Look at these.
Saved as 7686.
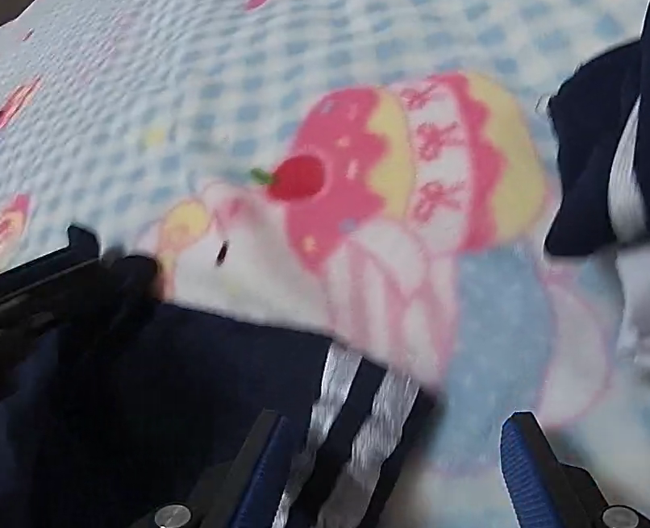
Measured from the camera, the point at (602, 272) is 5.3 inches away.
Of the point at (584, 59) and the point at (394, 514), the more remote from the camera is the point at (584, 59).
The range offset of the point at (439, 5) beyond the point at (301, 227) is 2.5 inches.
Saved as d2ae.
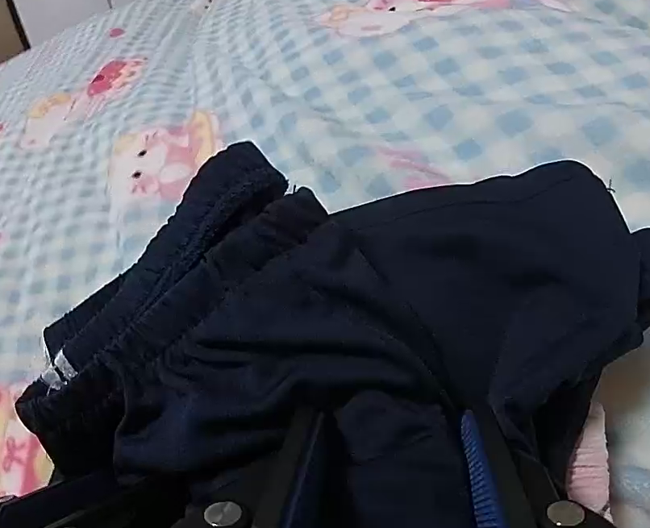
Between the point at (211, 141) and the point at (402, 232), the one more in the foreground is the point at (402, 232).
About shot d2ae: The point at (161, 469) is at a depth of 4.7 inches.
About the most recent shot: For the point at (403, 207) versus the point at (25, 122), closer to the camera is the point at (403, 207).
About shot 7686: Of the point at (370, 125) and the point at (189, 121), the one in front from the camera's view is the point at (370, 125).
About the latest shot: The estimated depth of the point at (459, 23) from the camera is 12.5 inches.
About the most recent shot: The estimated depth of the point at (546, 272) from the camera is 4.7 inches.
